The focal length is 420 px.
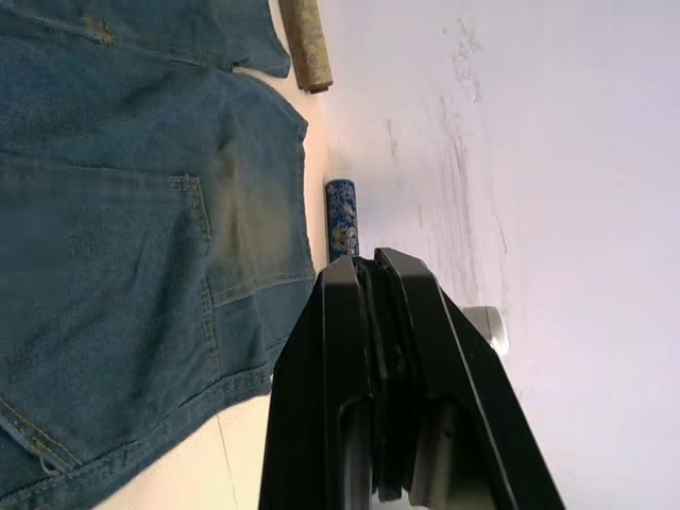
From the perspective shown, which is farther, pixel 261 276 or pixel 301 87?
pixel 301 87

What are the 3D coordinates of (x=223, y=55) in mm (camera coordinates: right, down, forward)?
(-97, -160, 344)

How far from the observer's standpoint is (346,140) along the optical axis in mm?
659

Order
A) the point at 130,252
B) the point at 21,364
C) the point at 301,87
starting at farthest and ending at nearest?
the point at 301,87 → the point at 130,252 → the point at 21,364

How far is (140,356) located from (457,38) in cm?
59.2

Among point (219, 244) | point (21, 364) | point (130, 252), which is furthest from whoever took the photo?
point (219, 244)

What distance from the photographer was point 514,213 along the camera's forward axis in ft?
2.067

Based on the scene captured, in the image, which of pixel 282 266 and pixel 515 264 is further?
pixel 515 264

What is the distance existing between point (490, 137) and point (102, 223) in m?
0.551

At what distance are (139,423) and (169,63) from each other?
0.232 m

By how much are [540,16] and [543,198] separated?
0.830ft

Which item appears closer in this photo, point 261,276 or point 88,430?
point 88,430

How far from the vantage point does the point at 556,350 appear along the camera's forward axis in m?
0.650

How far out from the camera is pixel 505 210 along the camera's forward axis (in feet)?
2.075

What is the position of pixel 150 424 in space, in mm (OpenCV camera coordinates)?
(-109, 100, 236)

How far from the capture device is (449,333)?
6.6cm

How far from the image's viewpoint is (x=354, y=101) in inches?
25.47

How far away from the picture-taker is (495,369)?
62mm

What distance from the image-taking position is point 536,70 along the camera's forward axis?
0.592 metres

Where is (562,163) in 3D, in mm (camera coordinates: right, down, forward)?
(324, -125, 606)

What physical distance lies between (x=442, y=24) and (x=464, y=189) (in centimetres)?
24.1

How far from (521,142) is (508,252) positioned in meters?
0.164

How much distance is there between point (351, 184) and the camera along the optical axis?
62.9 centimetres
